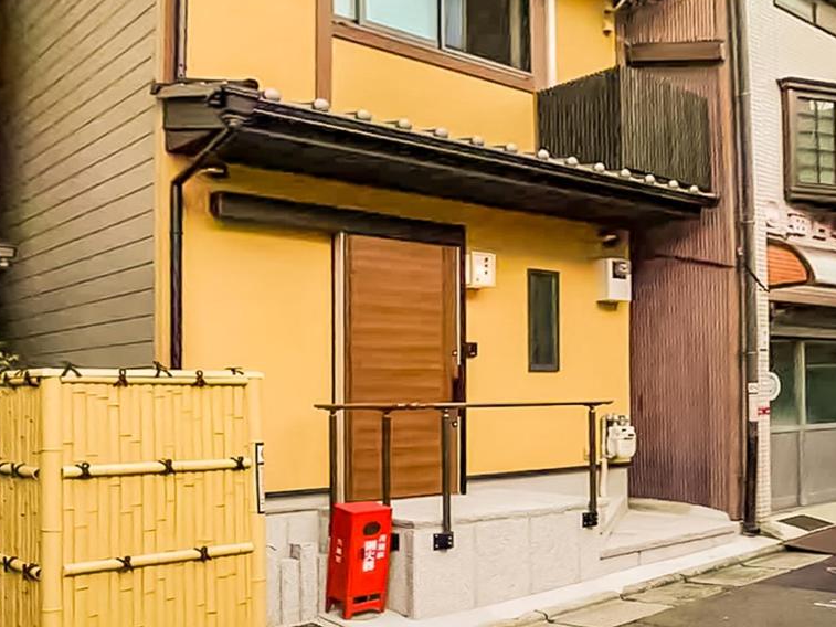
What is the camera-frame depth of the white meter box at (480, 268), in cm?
968.4
